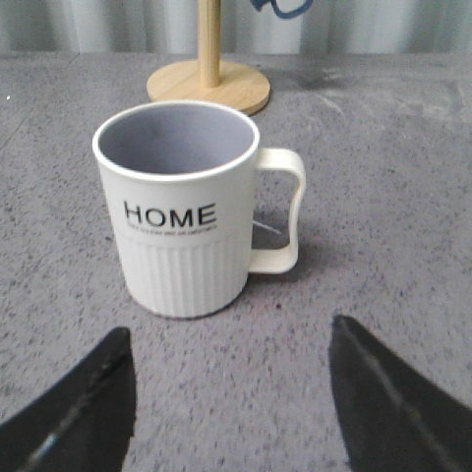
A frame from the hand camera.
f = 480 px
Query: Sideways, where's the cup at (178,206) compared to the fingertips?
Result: left: 0.025 m
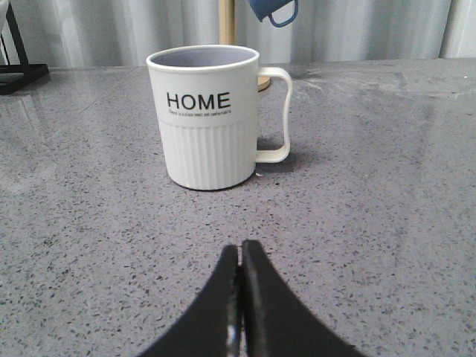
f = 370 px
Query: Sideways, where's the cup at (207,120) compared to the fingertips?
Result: left: 0.024 m
